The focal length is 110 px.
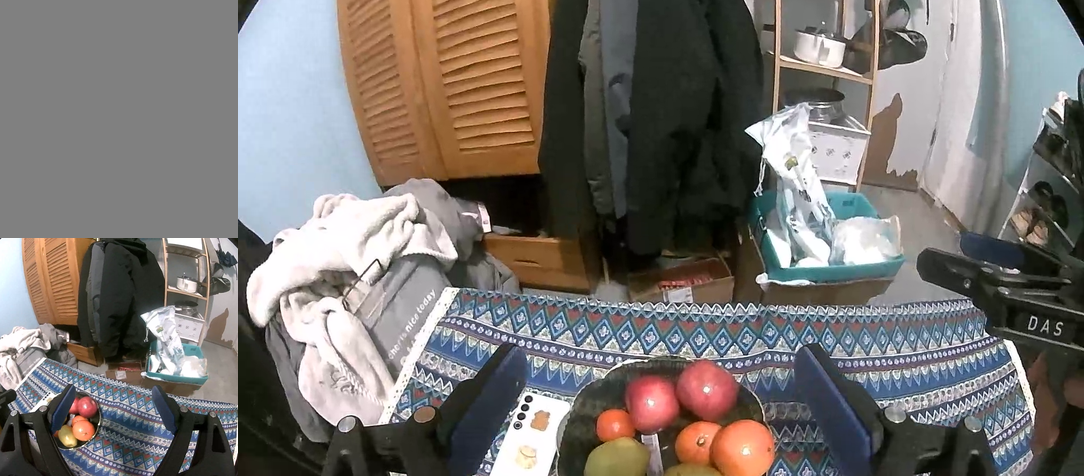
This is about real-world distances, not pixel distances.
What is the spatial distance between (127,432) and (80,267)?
853mm

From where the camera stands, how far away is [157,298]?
56.8 centimetres

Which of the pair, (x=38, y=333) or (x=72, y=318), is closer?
(x=38, y=333)

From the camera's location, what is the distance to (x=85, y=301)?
0.57m

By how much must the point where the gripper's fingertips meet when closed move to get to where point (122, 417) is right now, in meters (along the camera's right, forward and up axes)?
(0.019, 0.218, -0.171)

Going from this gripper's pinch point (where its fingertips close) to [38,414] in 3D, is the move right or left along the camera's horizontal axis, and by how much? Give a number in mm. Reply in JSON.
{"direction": "left", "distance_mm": 55}

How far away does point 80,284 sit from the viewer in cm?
54.5

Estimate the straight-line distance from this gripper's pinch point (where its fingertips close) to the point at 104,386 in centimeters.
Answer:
34.9

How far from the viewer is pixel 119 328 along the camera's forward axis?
605 millimetres

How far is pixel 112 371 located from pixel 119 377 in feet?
0.21

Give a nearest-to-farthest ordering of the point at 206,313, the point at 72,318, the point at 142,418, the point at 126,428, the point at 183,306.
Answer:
the point at 126,428
the point at 142,418
the point at 206,313
the point at 183,306
the point at 72,318

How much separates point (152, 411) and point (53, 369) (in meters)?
0.53

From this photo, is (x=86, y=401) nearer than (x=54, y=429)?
No

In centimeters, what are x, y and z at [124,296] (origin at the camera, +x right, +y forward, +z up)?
(2.9, 49.4, 29.3)

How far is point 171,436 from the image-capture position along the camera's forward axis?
0.29 meters

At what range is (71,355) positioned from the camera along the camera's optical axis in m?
1.03

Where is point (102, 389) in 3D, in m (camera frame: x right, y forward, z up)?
(-0.068, 0.456, -0.138)

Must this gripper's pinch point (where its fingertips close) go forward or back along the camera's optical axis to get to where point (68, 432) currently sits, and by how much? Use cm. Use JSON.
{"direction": "forward", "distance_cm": 13.1}

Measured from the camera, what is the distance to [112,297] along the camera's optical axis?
48.9cm

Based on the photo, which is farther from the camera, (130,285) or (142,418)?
(130,285)

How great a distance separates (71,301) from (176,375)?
80.6cm

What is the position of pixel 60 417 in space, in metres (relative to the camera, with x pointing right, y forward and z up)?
(-0.046, 0.072, -0.048)

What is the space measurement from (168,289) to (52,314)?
94.0 centimetres

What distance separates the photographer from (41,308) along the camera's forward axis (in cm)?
84.3

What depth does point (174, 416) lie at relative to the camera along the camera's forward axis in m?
0.07

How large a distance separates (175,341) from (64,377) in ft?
2.11

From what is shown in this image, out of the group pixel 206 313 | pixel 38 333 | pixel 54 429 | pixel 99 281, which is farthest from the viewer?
pixel 38 333
